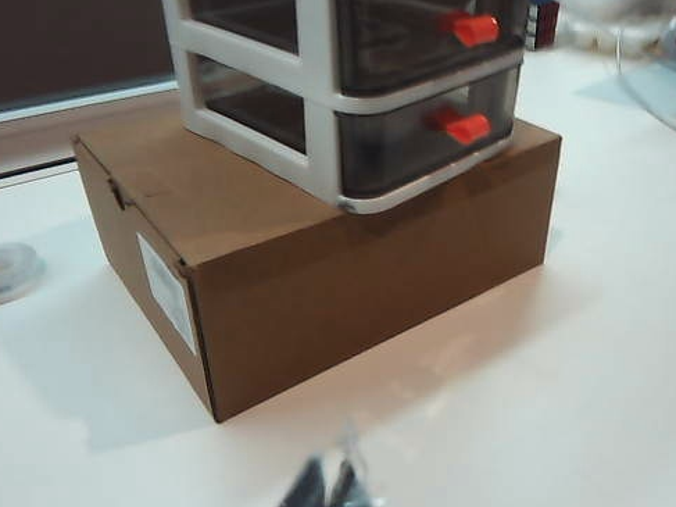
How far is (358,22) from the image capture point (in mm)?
259

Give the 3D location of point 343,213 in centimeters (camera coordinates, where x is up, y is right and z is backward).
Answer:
(1.9, 0.3, -30.4)

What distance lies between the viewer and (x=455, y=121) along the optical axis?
31.3cm

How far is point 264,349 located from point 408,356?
0.09 metres

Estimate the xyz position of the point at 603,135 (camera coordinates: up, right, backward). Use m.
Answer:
(0.116, 0.261, -0.600)

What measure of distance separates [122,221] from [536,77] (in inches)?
22.89

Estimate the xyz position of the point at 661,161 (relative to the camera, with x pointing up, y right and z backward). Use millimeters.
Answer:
(83, 292, -547)

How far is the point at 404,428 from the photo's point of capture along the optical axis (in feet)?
1.02

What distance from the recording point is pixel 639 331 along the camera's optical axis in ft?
1.18

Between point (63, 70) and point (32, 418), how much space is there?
43.9 cm

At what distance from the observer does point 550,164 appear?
0.38 meters

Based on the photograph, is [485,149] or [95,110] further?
[95,110]

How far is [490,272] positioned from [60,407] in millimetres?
251

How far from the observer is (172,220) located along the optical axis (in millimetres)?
301

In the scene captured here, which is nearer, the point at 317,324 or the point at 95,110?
the point at 317,324

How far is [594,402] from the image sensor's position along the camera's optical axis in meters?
0.32

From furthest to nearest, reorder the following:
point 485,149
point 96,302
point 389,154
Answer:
point 96,302 → point 485,149 → point 389,154

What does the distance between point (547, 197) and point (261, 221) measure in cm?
19.2

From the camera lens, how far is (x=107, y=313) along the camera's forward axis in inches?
15.64

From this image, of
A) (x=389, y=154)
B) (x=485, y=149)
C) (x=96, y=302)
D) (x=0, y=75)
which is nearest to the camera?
(x=389, y=154)

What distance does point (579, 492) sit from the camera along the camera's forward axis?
0.27 metres

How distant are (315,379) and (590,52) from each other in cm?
69.6

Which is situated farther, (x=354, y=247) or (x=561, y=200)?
(x=561, y=200)
